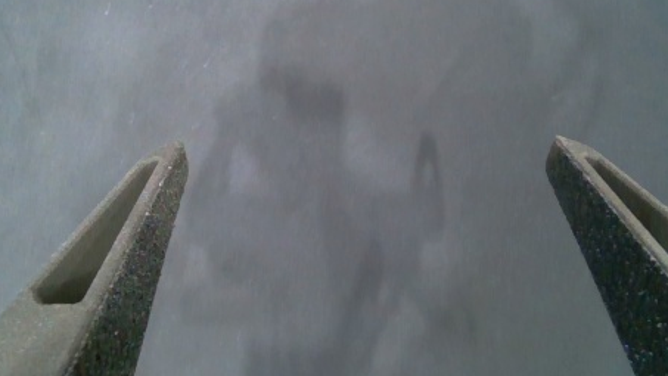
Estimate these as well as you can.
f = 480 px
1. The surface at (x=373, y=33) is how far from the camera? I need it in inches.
9.0 inches.
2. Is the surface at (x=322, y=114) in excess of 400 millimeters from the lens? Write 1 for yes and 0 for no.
0
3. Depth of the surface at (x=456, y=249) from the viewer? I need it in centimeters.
25.7 centimeters.
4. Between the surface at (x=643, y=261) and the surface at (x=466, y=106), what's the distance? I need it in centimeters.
16.2 centimeters.
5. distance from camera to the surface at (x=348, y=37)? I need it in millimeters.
227 millimeters.
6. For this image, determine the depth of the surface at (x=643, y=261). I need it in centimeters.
8.8 centimeters.
